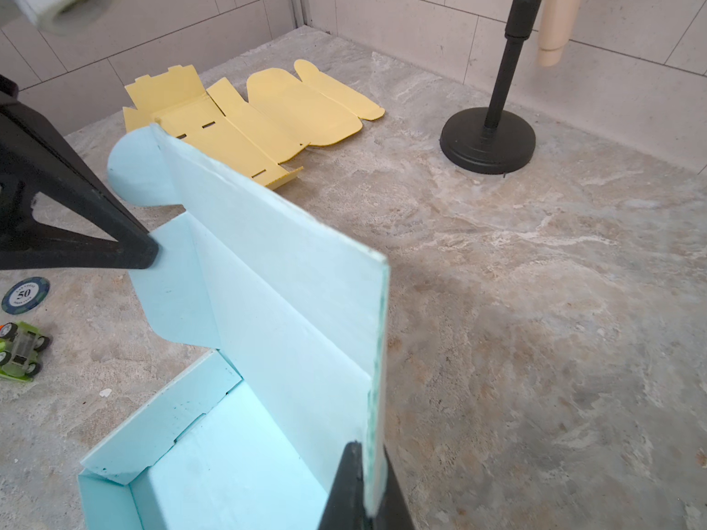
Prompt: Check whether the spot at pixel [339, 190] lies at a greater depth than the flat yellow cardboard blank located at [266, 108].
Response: no

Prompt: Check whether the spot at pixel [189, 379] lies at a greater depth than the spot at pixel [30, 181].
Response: yes

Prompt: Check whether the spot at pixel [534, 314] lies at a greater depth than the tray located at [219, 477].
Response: yes

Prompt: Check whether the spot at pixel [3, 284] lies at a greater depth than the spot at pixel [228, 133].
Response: no

